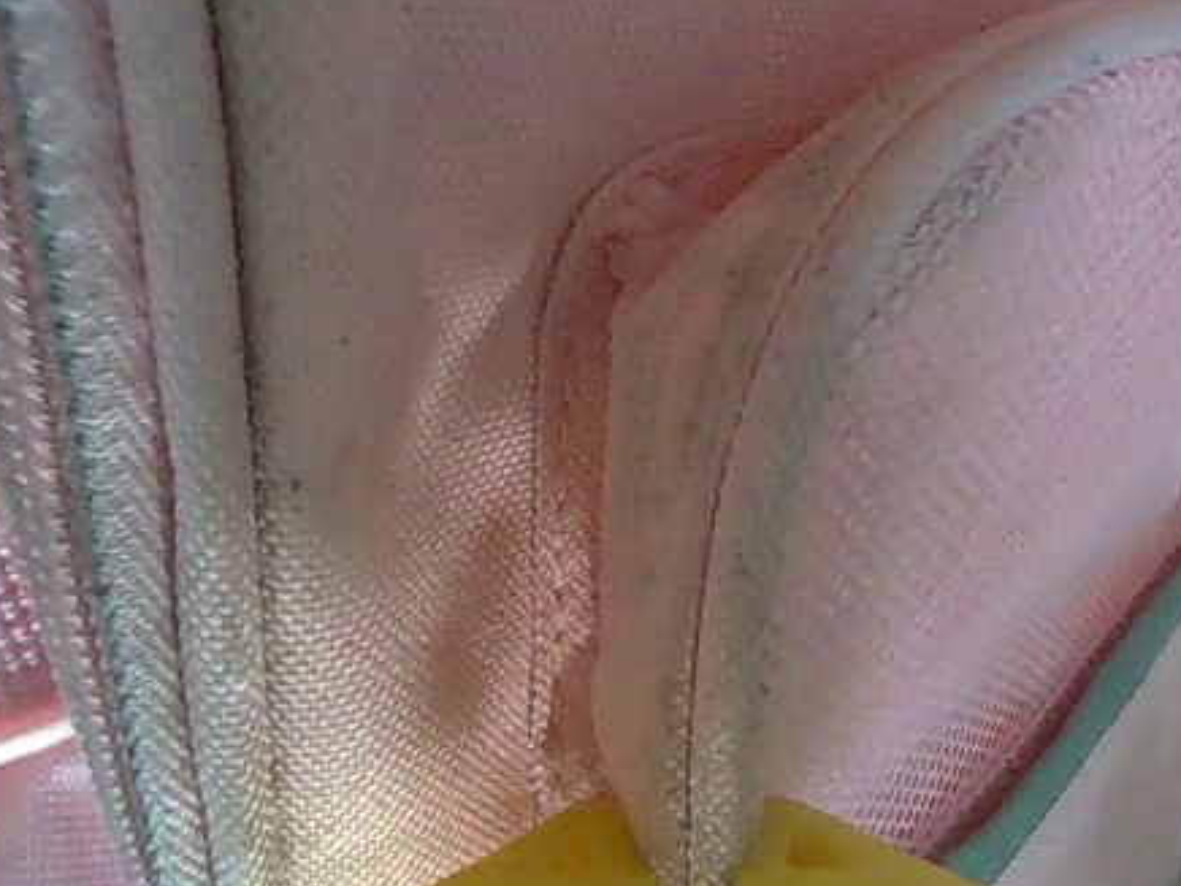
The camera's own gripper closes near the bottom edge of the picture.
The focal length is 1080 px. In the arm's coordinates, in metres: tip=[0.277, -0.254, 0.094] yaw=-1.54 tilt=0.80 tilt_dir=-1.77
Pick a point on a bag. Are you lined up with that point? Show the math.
Bag: pixel (320, 573)
Spot straight below the gripper: (537, 749)
Gap right in the image ≈ -0.013 m
Gap up in the image ≈ 0.026 m
Image right, in the arm's axes = (cos(yaw), sin(yaw)) = (cos(-1.54), sin(-1.54)) = (0.031, -1.000)
Image up, in the arm's axes = (-sin(yaw), cos(yaw)) = (1.000, 0.031)
Move = gap right × image right + gap up × image up = -0.013 × (0.031, -1.000) + 0.026 × (1.000, 0.031) = (0.026, 0.014) m
New position = tip + move = (0.277, -0.254) + (0.026, 0.014) = (0.303, -0.240) m
Length of the move = √(0.026² + 0.014²) = 0.030 m
Lined up (within 0.02 m)? 0.030 ≥ 0.02, so no
